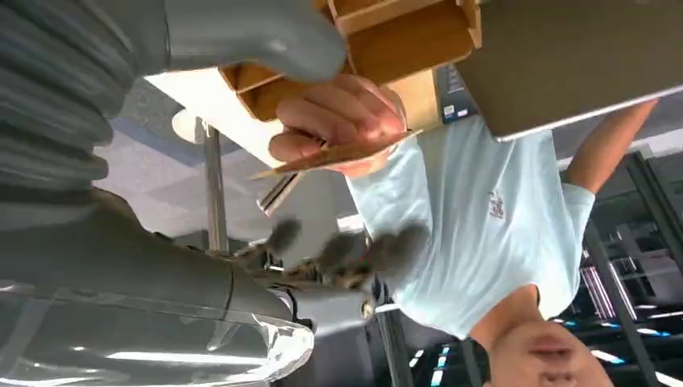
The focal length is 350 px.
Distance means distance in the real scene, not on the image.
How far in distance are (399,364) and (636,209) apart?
2.78 m

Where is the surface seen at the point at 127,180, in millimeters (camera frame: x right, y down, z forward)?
(-1333, -98, 2152)

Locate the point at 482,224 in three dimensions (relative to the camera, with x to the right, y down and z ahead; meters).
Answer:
(0.256, 0.052, 0.637)

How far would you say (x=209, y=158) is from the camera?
1669 mm

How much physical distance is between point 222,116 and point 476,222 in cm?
47.1

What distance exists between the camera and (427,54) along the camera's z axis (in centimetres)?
28.9

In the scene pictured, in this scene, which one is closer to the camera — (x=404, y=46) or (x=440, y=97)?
(x=404, y=46)

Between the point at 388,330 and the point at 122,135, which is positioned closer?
the point at 122,135

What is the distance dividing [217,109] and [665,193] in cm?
429.5

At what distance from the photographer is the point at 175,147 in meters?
1.93

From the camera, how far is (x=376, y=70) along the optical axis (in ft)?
0.97

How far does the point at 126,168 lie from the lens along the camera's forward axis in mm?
2028

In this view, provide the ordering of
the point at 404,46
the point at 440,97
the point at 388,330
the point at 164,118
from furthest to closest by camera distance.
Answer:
1. the point at 388,330
2. the point at 164,118
3. the point at 440,97
4. the point at 404,46

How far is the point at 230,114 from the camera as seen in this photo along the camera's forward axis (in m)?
0.51

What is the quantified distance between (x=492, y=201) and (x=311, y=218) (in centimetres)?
69.7

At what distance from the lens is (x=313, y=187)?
49.68 inches

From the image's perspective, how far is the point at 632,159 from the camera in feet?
11.38
